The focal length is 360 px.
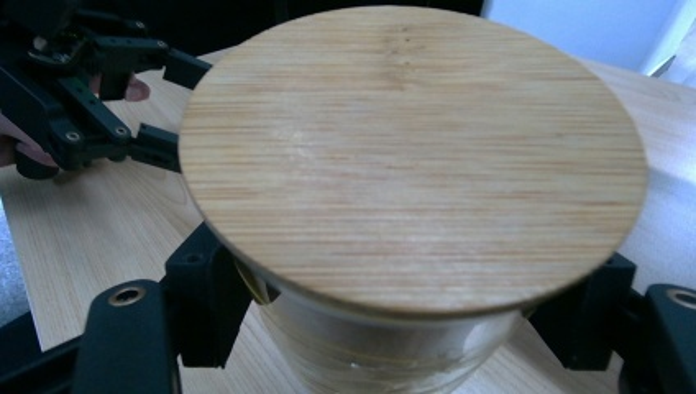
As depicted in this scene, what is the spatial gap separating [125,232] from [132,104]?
197 mm

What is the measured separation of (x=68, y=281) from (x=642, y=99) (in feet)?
1.731

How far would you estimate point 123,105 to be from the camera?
14.58 inches

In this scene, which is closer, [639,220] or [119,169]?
[639,220]

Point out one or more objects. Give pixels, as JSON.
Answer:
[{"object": "round bamboo lid", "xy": [411, 148]}]

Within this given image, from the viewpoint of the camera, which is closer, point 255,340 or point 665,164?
point 255,340

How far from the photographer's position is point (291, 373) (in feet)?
0.559

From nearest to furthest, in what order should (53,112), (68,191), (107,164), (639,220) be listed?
(53,112) → (639,220) → (68,191) → (107,164)

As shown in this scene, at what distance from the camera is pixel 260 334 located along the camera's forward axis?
186 millimetres

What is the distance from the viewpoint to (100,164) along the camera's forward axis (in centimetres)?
29.5

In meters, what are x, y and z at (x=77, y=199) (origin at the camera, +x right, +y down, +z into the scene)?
(-0.200, 0.001, 0.264)

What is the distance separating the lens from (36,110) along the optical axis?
0.171 m

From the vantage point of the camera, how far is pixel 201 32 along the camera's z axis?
1.139 meters

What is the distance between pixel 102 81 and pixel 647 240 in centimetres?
36.8

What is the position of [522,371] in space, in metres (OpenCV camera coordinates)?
(0.085, 0.084, 0.170)

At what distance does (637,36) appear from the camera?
137.9 cm

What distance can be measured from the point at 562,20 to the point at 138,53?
178.3 centimetres

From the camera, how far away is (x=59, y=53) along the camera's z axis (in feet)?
0.629
